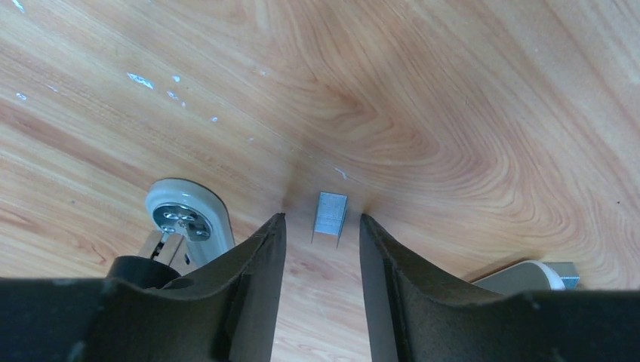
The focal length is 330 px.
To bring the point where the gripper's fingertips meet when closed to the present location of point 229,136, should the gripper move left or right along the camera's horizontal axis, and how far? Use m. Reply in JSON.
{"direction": "left", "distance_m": 0.036}

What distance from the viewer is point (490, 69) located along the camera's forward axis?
0.310ft

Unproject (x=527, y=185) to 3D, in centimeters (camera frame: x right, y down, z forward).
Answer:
(7.7, 0.1, 12.3)

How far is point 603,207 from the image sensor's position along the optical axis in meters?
0.126

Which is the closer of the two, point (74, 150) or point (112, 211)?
point (74, 150)

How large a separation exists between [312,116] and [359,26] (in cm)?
3.4

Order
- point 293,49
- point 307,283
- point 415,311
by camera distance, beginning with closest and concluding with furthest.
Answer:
point 415,311
point 293,49
point 307,283

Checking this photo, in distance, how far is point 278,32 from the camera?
9.5 centimetres

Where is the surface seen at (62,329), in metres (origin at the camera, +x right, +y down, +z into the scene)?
(-0.025, 0.014, 0.031)

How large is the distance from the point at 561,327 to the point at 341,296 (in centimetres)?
18.4

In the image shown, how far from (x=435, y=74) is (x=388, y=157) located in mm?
35

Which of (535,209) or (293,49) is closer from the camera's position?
(293,49)

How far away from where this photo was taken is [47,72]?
115mm

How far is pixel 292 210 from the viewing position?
5.97 inches

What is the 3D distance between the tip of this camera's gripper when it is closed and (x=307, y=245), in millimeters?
27

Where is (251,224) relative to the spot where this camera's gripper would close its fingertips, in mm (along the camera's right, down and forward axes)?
(-36, 3, 14)

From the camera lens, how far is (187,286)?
0.070 meters

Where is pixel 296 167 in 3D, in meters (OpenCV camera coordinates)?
(-0.012, -0.007, 0.132)

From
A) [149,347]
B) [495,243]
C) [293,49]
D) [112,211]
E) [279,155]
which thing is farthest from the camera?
[112,211]

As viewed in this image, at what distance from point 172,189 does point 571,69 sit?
151mm

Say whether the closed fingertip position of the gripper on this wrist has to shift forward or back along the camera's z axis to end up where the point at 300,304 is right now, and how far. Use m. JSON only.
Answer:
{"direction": "forward", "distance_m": 0.072}

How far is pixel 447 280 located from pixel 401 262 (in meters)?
0.014

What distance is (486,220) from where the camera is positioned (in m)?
0.140

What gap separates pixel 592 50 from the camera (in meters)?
0.087

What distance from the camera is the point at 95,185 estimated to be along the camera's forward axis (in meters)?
0.157

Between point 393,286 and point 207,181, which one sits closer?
point 393,286

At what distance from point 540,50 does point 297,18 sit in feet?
0.222
